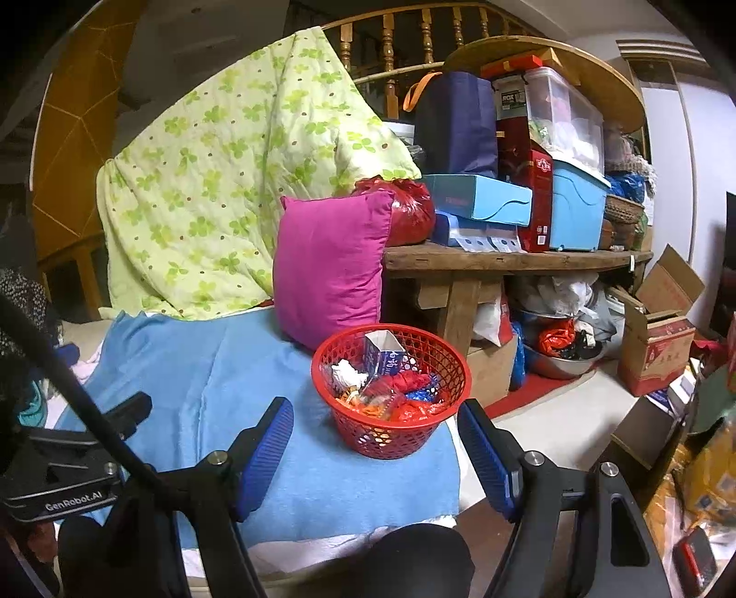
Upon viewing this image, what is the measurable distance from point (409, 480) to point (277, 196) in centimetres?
96.8

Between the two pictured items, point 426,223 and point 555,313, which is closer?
point 426,223

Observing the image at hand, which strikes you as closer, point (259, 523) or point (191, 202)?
point (259, 523)

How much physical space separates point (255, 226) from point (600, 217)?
1.478 metres

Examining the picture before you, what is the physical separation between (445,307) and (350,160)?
0.489 m

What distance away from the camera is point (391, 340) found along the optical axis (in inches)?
18.50

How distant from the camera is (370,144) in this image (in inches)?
28.72

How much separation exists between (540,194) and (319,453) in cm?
83.9

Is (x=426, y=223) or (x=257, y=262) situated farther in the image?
(x=257, y=262)

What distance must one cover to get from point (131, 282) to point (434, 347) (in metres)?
1.331

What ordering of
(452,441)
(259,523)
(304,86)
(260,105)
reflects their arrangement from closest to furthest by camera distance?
(259,523) < (452,441) < (304,86) < (260,105)

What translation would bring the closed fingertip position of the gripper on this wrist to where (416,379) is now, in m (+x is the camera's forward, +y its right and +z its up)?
(0.329, 0.072, -0.053)

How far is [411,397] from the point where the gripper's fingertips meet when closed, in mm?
345

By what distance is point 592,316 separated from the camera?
0.971 m

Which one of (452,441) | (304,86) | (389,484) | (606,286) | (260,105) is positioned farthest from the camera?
(606,286)

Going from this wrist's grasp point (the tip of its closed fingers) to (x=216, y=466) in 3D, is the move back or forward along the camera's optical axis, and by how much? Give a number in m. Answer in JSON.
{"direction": "back", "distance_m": 0.053}

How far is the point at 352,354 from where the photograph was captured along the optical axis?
1.659 feet

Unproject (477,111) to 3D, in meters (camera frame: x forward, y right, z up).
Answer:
(0.584, 0.293, 0.598)

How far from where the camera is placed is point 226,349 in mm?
693

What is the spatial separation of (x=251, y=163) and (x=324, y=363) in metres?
1.054

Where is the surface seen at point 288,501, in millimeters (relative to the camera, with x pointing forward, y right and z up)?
(336, -122, -253)

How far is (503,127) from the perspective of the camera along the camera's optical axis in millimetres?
629

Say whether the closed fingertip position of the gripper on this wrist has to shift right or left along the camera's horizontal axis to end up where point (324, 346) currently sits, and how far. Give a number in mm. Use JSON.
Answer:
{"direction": "left", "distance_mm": 77}

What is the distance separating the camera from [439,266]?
0.603 metres

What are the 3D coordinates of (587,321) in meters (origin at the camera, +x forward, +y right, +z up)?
(1.069, 1.024, 0.017)

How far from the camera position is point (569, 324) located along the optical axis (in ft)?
3.380

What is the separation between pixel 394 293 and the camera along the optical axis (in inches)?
30.80
